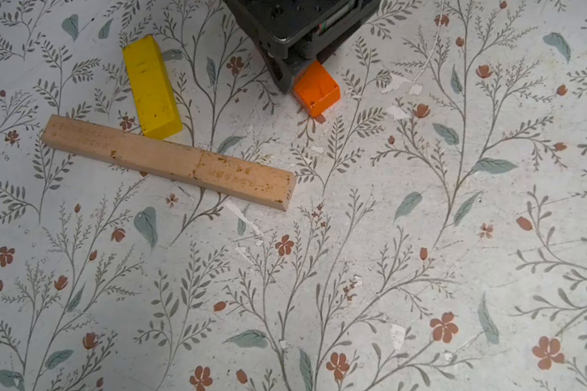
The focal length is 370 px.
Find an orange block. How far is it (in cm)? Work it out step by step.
Position in the image: (315, 89)
Edges: (301, 106), (332, 78)
Apparent span = sqrt((332 - 301)**2 + (106 - 78)**2) = 42 px
Actual span ~ 3.2 cm
Depth = focal length * actual span / apparent span = 370 * 3.2 / 42 = 28.2 cm
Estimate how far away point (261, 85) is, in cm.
31.1
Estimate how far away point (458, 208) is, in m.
0.260
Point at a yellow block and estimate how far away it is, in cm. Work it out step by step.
Position in the image: (152, 88)
Edges: (136, 41), (165, 139)
Apparent span = sqrt((165 - 136)**2 + (139 - 41)**2) = 102 px
Actual span ~ 9.1 cm
Depth = focal length * actual span / apparent span = 370 * 9.1 / 102 = 33.0 cm
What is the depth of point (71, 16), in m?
0.362
